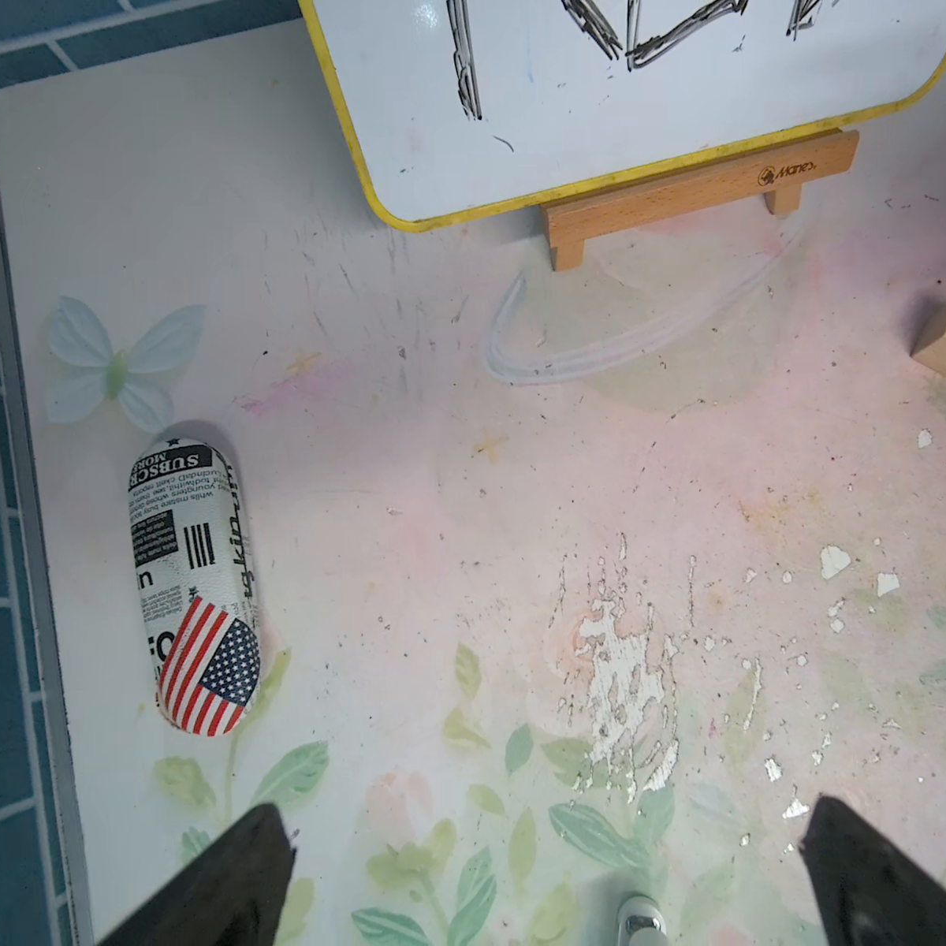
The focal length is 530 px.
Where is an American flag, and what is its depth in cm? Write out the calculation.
Pixel: (212, 664)
Endpoints: (169, 654), (253, 691)
Span in the image = sqrt((253 - 169)^2 + (691 - 654)^2) = 92 px
Real span ≈ 5.0 cm
Distance = focal length * real span / span in the image = 530 * 5.0 / 92 = 28.8 cm
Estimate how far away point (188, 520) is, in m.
0.304
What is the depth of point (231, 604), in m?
0.299
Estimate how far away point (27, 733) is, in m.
0.350
